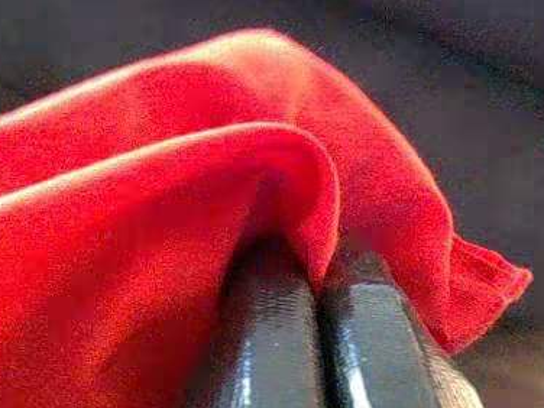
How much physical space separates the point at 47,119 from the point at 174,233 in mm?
29

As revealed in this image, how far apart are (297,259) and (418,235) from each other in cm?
2.9

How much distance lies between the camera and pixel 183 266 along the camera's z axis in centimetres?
7.9

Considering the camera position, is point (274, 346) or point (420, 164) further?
point (420, 164)

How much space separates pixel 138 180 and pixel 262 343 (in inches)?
1.09

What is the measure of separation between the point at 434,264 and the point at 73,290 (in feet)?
0.196

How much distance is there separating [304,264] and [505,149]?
460 mm

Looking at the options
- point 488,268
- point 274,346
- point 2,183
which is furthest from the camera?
point 488,268

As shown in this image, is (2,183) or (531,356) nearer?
(2,183)

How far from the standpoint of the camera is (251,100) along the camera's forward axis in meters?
0.088

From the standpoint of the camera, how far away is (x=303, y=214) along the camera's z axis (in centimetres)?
8.1

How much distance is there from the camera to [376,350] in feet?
0.202

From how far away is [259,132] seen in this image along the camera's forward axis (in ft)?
0.250

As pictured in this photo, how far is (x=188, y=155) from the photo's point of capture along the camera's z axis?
0.076 metres

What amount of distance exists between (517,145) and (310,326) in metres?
0.475

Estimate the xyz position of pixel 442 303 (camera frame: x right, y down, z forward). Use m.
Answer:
(0.030, 0.017, 0.102)

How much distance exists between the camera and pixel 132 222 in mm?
77

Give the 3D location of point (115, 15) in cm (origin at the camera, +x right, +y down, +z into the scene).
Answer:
(-13.7, -16.5, 51.4)

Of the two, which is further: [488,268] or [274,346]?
[488,268]

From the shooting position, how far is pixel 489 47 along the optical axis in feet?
1.468

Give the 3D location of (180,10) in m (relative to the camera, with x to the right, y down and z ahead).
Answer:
(-0.078, -0.164, 0.501)

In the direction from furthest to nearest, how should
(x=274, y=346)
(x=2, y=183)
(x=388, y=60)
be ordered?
(x=388, y=60) > (x=2, y=183) > (x=274, y=346)

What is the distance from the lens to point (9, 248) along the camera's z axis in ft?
0.239
